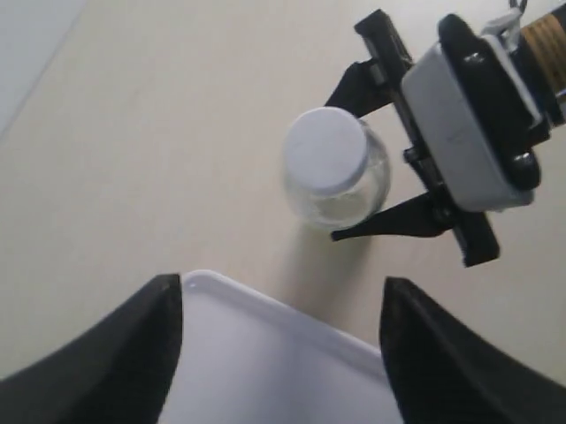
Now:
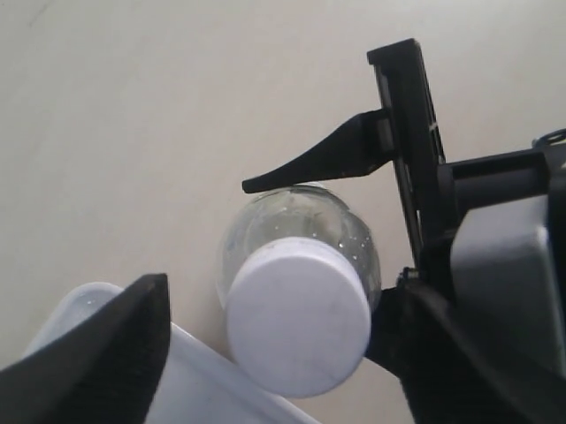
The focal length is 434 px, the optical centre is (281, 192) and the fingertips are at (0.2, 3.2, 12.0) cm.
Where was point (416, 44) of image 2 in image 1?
[383, 12]
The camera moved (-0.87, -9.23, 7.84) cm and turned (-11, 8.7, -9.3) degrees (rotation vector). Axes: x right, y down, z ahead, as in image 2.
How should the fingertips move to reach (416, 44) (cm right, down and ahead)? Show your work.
In image 1: (383, 12)
Lens distortion: small
With the camera's turn undone = (383, 12) rotated by (11, -8.7, 9.3) degrees = (359, -72)
Parallax in y = -72 - 44 = -116 px
Pixels from centre = -72 - 192 = -264 px
Depth = (focal length · move down - pixels from centre · move ahead) / parallax = (434 · (-9.23) - (-264) · 7.84) / (-116) = (-4005.82 - (-2069.76)) / (-116) = -1936.06 / (-116) = 16.7 cm
Right of the camera = (x - centre x) · depth / focal length = (416 - 281) · 16.7 / 434 = 5.2 cm
Down from the camera = (y - centre y) · depth / focal length = (44 - 192) · 16.7 / 434 = -5.7 cm
Offset = (right, down, depth) - fingertips = (5.2, -5.7, 16.7) - (0.2, 3.2, 12.0) = (5.0, -8.9, 4.7) cm
Between the fingers? no
